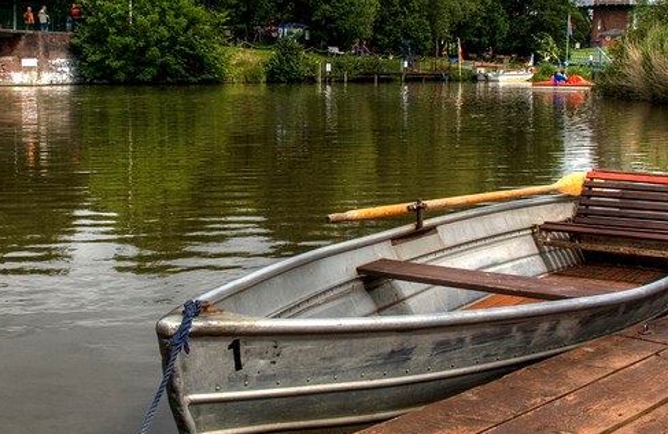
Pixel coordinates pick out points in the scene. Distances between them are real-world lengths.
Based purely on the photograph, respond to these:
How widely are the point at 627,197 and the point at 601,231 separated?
74 cm

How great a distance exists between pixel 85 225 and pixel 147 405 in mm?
5998

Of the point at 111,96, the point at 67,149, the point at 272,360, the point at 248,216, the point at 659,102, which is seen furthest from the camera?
the point at 111,96

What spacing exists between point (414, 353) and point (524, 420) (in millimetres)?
658

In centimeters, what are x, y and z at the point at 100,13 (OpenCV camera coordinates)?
(-1466, -1281, 6156)

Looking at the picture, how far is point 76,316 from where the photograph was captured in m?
7.83

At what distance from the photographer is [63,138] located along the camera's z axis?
2300cm

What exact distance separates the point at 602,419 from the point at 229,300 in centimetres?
189

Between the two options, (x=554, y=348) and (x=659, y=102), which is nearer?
(x=554, y=348)

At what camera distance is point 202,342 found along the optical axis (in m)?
4.34

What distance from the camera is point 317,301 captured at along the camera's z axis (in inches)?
237

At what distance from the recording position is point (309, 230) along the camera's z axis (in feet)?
37.9

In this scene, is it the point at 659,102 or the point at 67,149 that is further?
the point at 659,102

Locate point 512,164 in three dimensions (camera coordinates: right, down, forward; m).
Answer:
(3.32, -1.00, 18.93)

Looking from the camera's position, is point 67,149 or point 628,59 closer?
point 67,149

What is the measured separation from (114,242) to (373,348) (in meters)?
6.27

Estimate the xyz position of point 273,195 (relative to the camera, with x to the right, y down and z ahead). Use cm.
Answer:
(-86, -30, 1407)

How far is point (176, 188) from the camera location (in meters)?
14.7

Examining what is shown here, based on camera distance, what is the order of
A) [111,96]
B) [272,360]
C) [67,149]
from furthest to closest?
1. [111,96]
2. [67,149]
3. [272,360]

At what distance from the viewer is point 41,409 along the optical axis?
5.90 m

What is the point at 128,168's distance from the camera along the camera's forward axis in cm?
1732

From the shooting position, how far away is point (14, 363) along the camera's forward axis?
669 cm

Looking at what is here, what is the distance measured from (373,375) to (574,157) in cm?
1577
